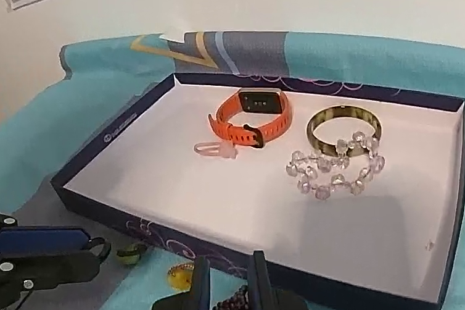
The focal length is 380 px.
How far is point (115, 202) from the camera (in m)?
0.304
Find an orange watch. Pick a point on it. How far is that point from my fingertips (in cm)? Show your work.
Where the fingertips would meet: at (229, 277), depth: about 12.9 cm
Orange watch: at (253, 101), depth: about 34.5 cm
Ahead = object depth - fingertip depth = 34.5 - 12.9 = 21.6 cm
Right of the fingertips: about 2.4 cm
Down from the fingertips: about -10.3 cm
Straight-line distance = sqrt(ahead^2 + right^2 + down^2) = sqrt(21.6^2 + 2.4^2 + (-10.3)^2) = 24.1 cm
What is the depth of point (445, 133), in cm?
27.2
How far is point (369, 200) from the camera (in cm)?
24.3
